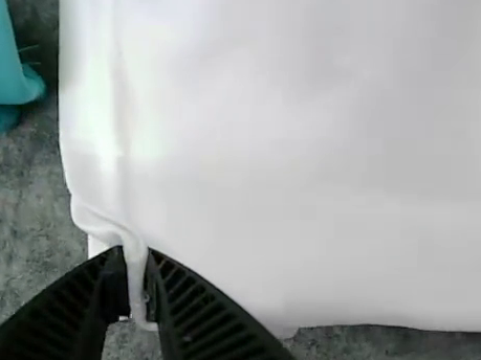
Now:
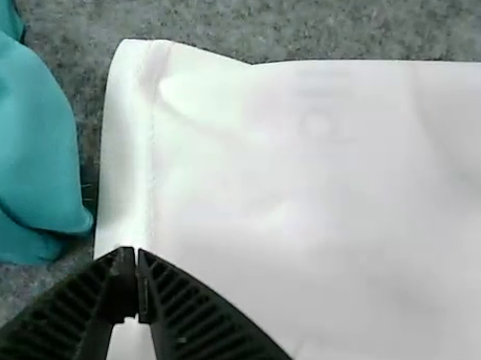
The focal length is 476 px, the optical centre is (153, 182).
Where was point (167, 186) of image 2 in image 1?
[117, 41]
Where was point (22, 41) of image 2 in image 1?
out of view
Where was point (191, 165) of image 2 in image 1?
[141, 14]
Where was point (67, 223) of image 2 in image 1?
[12, 96]
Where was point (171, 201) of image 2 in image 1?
[122, 57]
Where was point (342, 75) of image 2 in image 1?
out of view
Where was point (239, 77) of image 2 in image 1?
out of view
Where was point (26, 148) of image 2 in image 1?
out of view
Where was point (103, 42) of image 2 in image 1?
out of view
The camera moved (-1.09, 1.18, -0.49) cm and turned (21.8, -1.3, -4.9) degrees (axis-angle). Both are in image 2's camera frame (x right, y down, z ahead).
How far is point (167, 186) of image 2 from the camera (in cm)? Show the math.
In image 1: (117, 41)
Lens distortion: small
Corrected for the turn = (117, 41) rotated by (-21.8, 1.3, 4.9) degrees = (133, 224)
Shift in y = 224 - 186 = 38 px
Pixels from centre = 224 - 182 = 42 px
Depth = (focal length * move down - pixels from centre * move ahead) / shift = (476 * 1.18 - 42 * (-0.49)) / 38 = (561.68 - (-20.58)) / 38 = 582.26 / 38 = 15.3 cm
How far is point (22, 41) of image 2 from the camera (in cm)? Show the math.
In image 1: out of view, so can't triangulate
Estimated depth ~ 18.0 cm
